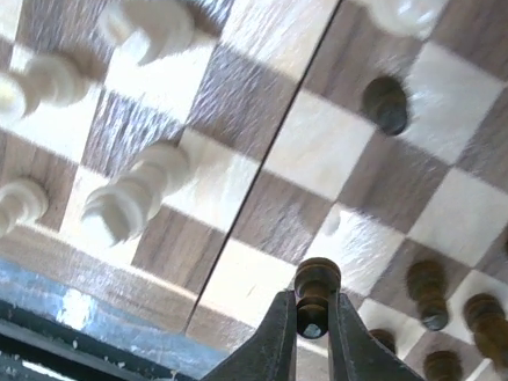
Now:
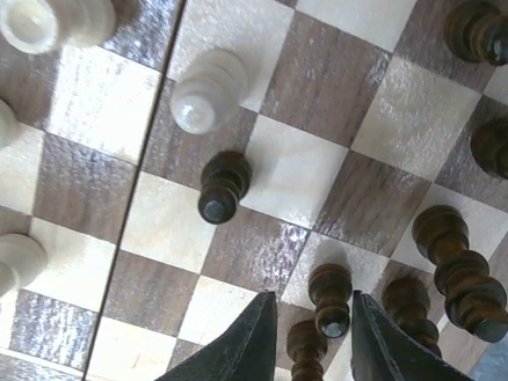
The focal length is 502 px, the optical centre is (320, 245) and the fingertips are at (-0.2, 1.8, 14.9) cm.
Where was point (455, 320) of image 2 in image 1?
out of view
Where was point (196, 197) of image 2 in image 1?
[348, 121]
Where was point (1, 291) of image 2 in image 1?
[159, 191]
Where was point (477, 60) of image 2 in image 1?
out of view
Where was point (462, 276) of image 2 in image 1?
out of view
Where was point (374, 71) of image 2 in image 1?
out of view
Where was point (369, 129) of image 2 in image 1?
out of view
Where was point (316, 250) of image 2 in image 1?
[452, 187]
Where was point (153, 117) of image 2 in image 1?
[323, 36]
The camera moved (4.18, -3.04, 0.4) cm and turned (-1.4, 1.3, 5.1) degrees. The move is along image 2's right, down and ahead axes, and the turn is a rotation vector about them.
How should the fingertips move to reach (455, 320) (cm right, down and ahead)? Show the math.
In image 1: out of view, so can't triangulate
Depth by eye: about 13.3 cm
Right of the camera = (x - centre x) * depth / focal length = (455 - 320) * 13.3 / 502 = 3.6 cm
Down from the camera = (y - centre y) * depth / focal length = (320 - 245) * 13.3 / 502 = 2.0 cm
Offset = (right, down, depth) - fingertips = (3.6, 2.0, 13.3) - (-0.2, 1.8, 14.9) = (3.8, 0.2, -1.6) cm
Between the fingers? maybe
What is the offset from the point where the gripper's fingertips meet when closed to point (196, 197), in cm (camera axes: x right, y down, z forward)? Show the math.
In image 1: (348, 121)
Lens distortion: small
With the camera's turn undone = (348, 121) rotated by (1.4, -1.3, -5.1) degrees = (325, 107)
Parallax in x = 325 - 196 = 129 px
Pixels from centre = 325 - 320 = 5 px
Depth = (focal length * move right - pixels from centre * move ahead) / parallax = (502 * 4.18 - 5 * 0.4) / 129 = (2098.36 - 2) / 129 = 2096.36 / 129 = 16.3 cm
Right of the camera = (x - centre x) * depth / focal length = (196 - 320) * 16.3 / 502 = -4.0 cm
Down from the camera = (y - centre y) * depth / focal length = (197 - 245) * 16.3 / 502 = -1.6 cm
Offset = (right, down, depth) - fingertips = (-4.0, -1.6, 16.3) - (-0.2, 1.8, 14.9) = (-3.8, -3.4, 1.4) cm
Between the fingers? no
